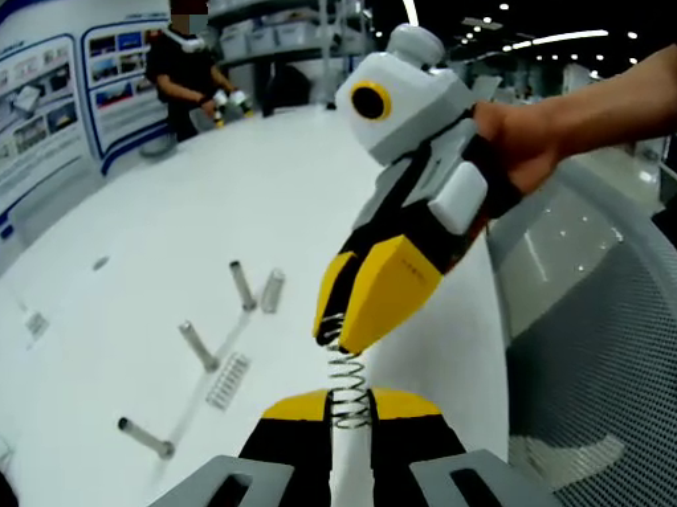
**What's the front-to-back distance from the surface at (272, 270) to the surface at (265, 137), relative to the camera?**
25.0 inches

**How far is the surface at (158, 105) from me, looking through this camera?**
74.2 inches

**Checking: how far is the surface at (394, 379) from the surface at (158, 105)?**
109.0 inches

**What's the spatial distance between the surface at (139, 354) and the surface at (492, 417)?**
13.3 inches

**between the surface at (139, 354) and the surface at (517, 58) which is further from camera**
the surface at (517, 58)

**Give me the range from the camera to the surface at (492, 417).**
6.7 inches

